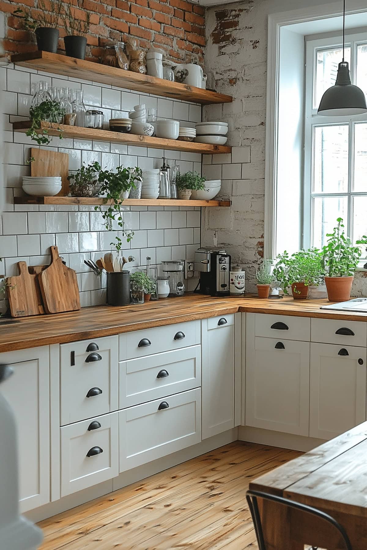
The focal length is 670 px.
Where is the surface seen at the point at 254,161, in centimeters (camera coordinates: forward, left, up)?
(493, -52, 83)

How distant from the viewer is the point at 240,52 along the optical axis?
4973mm

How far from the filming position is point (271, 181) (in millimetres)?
4828

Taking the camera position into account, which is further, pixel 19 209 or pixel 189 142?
pixel 189 142

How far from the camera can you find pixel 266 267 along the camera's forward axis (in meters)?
4.83

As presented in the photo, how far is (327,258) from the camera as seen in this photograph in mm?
4594

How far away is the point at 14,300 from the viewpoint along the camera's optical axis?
364 cm

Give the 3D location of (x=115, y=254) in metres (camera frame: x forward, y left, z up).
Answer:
(4.37, 0.44, 0.13)

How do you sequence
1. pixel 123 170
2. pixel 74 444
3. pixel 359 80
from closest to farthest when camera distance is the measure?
pixel 74 444
pixel 123 170
pixel 359 80

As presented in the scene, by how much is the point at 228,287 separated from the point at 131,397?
1524 millimetres

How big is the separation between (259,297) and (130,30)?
1.99 metres

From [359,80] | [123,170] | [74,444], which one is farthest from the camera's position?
[359,80]

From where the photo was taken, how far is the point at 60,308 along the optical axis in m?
3.88

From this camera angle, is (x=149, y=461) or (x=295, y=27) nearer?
(x=149, y=461)

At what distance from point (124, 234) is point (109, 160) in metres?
0.49

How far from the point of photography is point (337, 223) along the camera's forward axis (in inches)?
193

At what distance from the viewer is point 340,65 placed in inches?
149

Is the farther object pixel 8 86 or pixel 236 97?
pixel 236 97

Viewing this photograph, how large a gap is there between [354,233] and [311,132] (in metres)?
0.83

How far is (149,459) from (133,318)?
79cm

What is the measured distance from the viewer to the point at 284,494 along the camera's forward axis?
65.4 inches

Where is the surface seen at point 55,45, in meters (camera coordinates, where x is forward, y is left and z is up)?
(3.66, 0.70, 1.25)

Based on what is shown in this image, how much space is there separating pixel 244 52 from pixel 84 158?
5.38ft
